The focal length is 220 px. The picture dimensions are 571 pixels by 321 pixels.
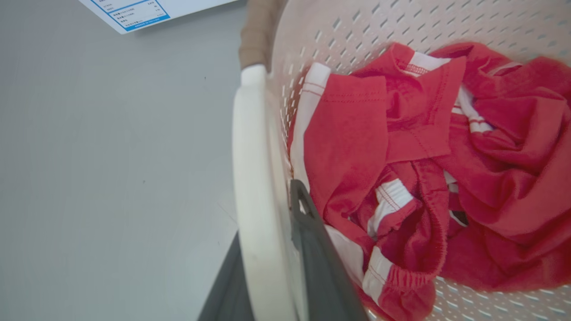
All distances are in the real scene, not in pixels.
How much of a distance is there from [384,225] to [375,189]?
0.029 m

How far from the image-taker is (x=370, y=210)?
176 mm

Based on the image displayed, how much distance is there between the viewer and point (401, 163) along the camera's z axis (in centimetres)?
17.2

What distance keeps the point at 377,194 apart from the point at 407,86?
0.088 meters

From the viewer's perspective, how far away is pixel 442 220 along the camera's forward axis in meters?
0.165

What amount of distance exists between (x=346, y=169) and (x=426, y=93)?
87 mm

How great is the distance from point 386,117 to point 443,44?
7.6 cm

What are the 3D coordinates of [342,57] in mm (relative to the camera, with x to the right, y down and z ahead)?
(44, -85, 163)

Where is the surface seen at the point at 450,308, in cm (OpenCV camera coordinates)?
(12.2, 10.2, 15.3)

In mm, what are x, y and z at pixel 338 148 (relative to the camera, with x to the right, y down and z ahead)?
(41, -17, 169)

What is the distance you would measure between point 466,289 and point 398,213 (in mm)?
79

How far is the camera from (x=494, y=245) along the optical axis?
157 millimetres

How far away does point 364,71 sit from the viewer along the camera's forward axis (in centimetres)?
17.6

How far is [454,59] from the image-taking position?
16.2cm

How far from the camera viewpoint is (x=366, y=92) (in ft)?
0.531

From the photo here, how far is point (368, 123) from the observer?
0.542ft

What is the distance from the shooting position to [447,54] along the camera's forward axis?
6.75 inches

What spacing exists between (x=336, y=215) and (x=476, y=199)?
0.362 feet
